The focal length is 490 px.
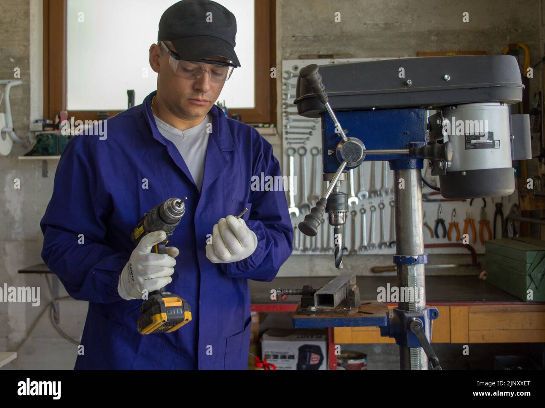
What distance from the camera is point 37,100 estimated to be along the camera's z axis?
3.24 metres

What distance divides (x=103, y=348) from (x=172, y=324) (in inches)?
11.2

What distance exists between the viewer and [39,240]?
3210mm

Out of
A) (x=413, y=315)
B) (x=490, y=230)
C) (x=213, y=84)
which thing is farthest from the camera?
(x=490, y=230)

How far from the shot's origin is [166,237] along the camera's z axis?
1123 millimetres

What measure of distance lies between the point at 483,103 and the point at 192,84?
27.3 inches

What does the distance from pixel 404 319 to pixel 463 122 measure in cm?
45

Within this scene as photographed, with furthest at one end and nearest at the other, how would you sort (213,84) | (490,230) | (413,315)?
(490,230), (213,84), (413,315)

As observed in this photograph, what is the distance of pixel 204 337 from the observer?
1.26 m

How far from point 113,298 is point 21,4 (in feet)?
9.12

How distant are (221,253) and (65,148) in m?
0.55

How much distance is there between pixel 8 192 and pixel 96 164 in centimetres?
238

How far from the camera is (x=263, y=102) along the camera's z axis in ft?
10.5

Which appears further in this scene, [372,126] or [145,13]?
[145,13]

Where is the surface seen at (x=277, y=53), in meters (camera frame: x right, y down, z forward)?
(0.03, -0.96, 3.12)

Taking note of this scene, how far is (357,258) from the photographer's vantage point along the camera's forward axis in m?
3.12

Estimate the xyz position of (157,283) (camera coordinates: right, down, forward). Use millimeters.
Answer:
(-264, 181, 1118)

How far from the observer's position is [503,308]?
96.7 inches

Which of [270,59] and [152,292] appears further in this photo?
[270,59]

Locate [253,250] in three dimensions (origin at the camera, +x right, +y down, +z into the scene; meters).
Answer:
(-0.05, 0.11, 1.20)

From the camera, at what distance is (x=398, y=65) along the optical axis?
1.06 metres

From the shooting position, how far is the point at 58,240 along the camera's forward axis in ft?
4.08
